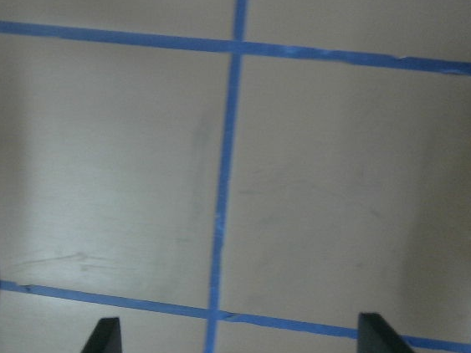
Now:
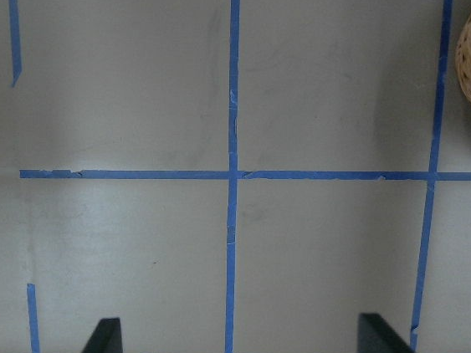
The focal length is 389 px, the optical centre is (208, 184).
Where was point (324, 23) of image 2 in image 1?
[350, 143]
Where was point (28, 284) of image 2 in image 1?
out of view
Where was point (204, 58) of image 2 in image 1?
[187, 170]
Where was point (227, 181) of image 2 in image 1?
[204, 320]
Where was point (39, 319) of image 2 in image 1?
out of view
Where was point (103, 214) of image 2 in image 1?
[51, 337]
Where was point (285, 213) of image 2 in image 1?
out of view
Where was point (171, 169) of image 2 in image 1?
[136, 298]
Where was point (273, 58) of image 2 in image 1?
[276, 180]
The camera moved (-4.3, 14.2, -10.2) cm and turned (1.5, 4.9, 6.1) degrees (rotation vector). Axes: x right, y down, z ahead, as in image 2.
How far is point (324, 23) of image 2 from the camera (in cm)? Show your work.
Match in image 1: (350, 143)
Lens distortion: small
Corrected for the turn = (350, 143) rotated by (-1.5, -4.9, -6.1) degrees = (309, 142)
Disparity in y = 142 - 23 = 119 px
Pixels from centre = 142 - 184 = -42 px
Depth = (focal length * move down - pixels from centre * move ahead) / disparity = (389 * 14.2 - (-42) * (-10.2)) / 119 = (5523.8 - 428.4) / 119 = 5095.4 / 119 = 42.8 cm
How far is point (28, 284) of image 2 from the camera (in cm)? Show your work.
Match in image 1: out of view, so can't triangulate
Depth by eye ≈ 48.0 cm
